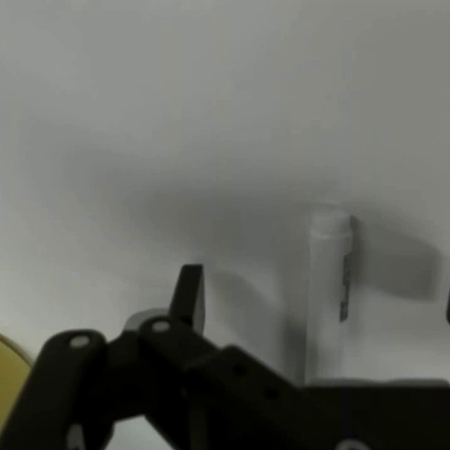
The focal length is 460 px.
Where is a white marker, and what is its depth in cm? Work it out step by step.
Pixel: (331, 227)
Edges: (307, 294), (348, 296)
Size in the image = √((348 - 307)² + (296 - 294)²) = 41 px
True size ≈ 1.5 cm
Distance from the camera = focal length × true size / size in the image = 460 × 1.5 / 41 = 16.8 cm
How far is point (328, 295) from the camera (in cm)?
16.8
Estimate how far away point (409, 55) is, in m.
0.15
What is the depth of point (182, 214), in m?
0.17
